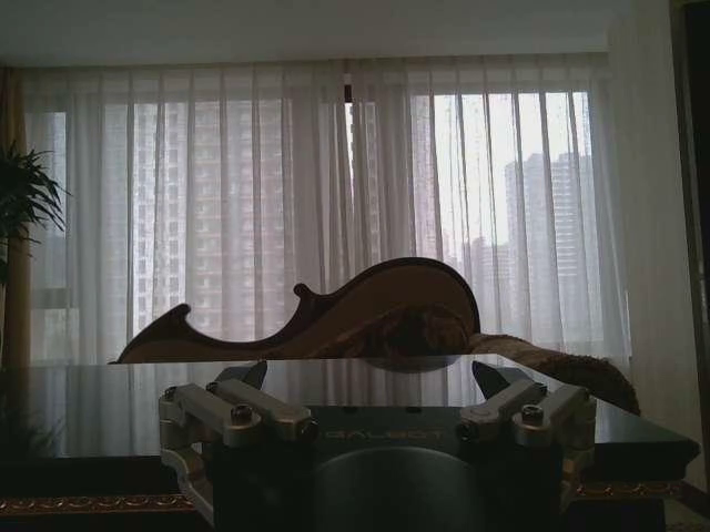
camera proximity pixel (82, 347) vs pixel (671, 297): Pixel (671, 297)
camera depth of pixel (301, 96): 2.65m
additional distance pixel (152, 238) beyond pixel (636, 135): 0.59m
